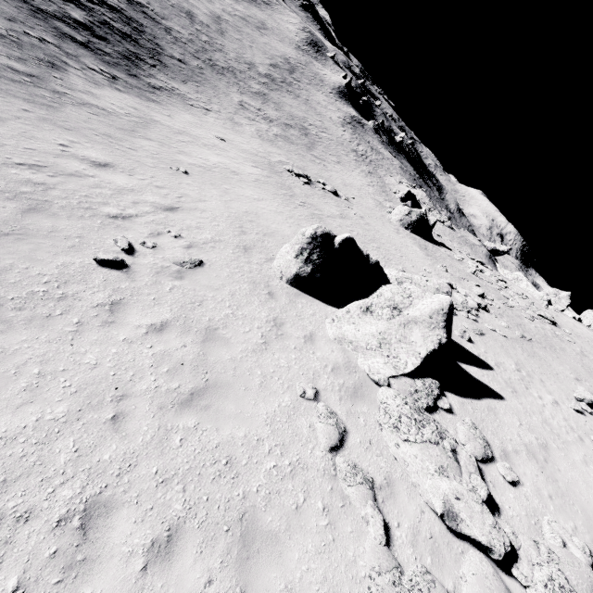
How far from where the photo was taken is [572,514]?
7.27 meters

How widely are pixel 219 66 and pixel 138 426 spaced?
53091 millimetres

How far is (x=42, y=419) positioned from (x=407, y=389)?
8.12m

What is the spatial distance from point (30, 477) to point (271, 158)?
28839 millimetres

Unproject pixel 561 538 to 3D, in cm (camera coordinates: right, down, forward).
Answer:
(567, 519, 635)

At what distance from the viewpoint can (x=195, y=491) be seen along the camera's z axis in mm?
4816

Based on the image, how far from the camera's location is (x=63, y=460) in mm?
4441

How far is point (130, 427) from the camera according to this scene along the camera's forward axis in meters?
5.16

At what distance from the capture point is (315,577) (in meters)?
4.57

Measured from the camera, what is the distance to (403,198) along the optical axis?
5056cm

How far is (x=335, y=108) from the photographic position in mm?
74750

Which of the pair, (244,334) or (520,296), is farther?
(520,296)

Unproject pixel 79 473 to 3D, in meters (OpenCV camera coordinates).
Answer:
(-3.23, 2.63, 4.40)

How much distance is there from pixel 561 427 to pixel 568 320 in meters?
24.5

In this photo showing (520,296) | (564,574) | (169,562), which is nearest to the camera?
(169,562)

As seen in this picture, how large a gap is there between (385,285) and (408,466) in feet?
19.4

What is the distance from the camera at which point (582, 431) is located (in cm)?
1045

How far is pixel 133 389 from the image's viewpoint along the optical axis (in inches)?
224

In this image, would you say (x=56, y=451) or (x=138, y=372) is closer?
(x=56, y=451)

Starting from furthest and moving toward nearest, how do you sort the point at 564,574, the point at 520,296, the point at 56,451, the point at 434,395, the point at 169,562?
the point at 520,296, the point at 434,395, the point at 564,574, the point at 56,451, the point at 169,562

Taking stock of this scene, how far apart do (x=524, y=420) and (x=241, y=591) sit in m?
10.0

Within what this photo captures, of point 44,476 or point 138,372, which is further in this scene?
point 138,372

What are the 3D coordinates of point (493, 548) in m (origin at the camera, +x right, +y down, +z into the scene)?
(3.71, 4.75, 5.59)
